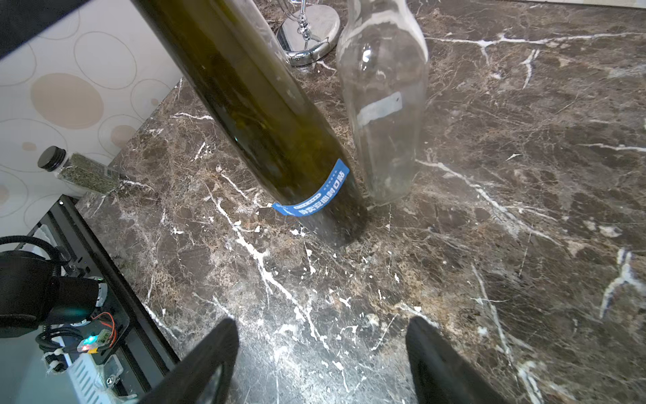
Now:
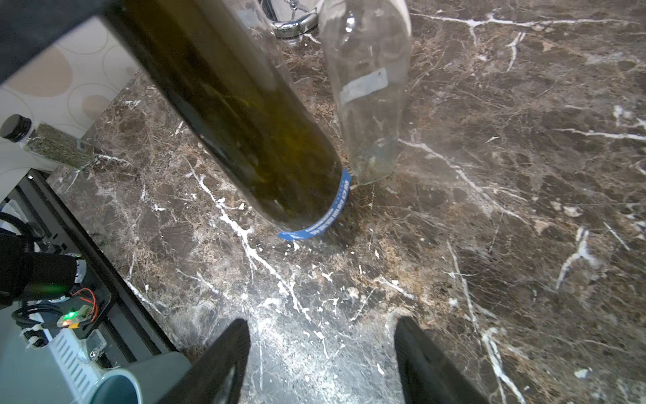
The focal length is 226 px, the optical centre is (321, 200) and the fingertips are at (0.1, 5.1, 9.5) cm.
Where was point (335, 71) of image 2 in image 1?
[351, 95]
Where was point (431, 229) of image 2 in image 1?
[454, 251]
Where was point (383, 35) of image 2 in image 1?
[399, 62]
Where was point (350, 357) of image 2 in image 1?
[372, 391]
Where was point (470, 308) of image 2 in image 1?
[502, 339]
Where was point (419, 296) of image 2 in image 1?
[444, 324]
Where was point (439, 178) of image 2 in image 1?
[459, 198]
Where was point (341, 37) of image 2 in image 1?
[358, 64]
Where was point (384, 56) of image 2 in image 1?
[400, 81]
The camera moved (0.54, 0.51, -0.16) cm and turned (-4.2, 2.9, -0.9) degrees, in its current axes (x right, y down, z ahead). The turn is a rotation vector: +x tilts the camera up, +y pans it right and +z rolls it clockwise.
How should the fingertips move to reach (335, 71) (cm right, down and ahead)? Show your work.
In image 1: (351, 95)
Lens distortion: small
Without the rotation = (351, 95) rotated by (4.2, -2.9, 0.9) degrees = (342, 75)
Parallax in x = 342 - 335 = 7 px, too small to triangulate
Depth by eye ≈ 15.4 cm
Right of the camera ≈ 0.9 cm
Down from the camera ≈ -8.2 cm
From the fingertips = (right, down, depth) - fingertips = (0.9, -8.2, 15.4) - (0.1, 5.1, 9.5) = (0.8, -13.3, 5.9) cm
Between the fingers? no
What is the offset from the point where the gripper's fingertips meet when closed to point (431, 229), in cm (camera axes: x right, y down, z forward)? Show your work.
In image 1: (454, 251)
Lens distortion: small
Without the rotation = (454, 251) rotated by (4.2, -2.9, 0.9) degrees = (437, 235)
Parallax in x = 437 - 431 = 6 px, too small to triangulate
Depth by eye ≈ 27.4 cm
Right of the camera ≈ 13.3 cm
Down from the camera ≈ 3.2 cm
From the fingertips = (right, down, depth) - fingertips = (13.3, 3.2, 27.4) - (0.1, 5.1, 9.5) = (13.2, -1.9, 17.9) cm
Between the fingers? no
